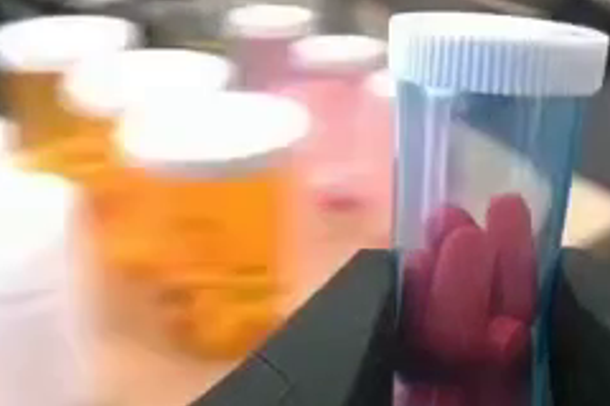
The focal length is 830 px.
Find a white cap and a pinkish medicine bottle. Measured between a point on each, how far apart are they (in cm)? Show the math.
White cap: at (471, 52), depth ≈ 9.2 cm
Pinkish medicine bottle: at (334, 59), depth ≈ 29.8 cm
Difference in the image plane ≈ 3.7 cm
Depth difference = 29.8 - 9.2 = 20.6 cm
Total distance = √(difference in the image plane² + depth difference²) = √(3.7² + 20.6²) = 20.9 cm
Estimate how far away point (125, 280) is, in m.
0.274
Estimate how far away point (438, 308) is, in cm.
10.0
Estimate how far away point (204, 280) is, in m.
0.232
